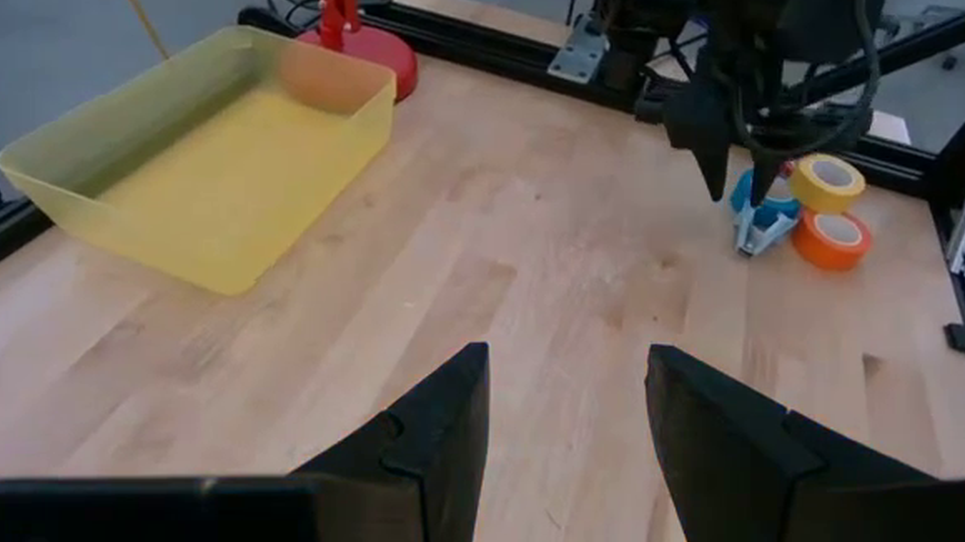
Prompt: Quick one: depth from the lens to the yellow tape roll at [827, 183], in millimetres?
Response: 517 millimetres.

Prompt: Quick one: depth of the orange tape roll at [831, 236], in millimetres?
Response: 483 millimetres.

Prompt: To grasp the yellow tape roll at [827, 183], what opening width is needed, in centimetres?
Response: 5.6 centimetres.

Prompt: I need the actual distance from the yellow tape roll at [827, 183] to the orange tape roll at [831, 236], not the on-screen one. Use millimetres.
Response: 65 millimetres.

